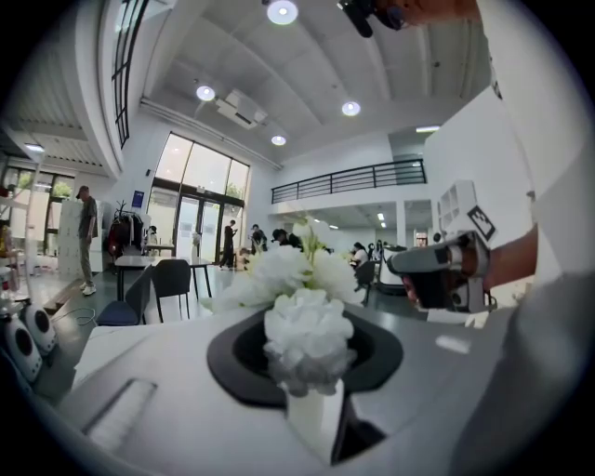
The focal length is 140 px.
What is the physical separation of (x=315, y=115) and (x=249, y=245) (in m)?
5.701

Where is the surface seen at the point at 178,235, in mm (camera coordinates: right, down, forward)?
(-3805, 64, 3656)

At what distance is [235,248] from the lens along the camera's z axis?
508.3 cm

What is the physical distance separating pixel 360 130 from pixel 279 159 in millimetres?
3829

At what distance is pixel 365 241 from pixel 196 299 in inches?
302.82

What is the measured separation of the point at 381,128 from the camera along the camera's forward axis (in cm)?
378.7

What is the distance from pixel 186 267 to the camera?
1.269 metres

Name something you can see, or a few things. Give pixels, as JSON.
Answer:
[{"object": "white bloom", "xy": [307, 337]}]

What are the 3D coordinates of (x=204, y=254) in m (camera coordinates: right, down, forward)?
(-3.291, 0.724, 4.358)

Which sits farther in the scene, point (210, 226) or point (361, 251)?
point (210, 226)

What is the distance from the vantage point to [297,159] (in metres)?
5.814

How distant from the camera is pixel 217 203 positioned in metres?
4.672

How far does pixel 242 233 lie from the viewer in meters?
5.287

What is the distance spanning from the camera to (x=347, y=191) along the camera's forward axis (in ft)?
14.407

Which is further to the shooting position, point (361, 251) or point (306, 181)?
point (306, 181)

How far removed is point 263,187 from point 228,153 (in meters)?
2.043

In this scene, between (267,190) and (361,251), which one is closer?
(361,251)

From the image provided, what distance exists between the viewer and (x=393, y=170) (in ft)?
11.889
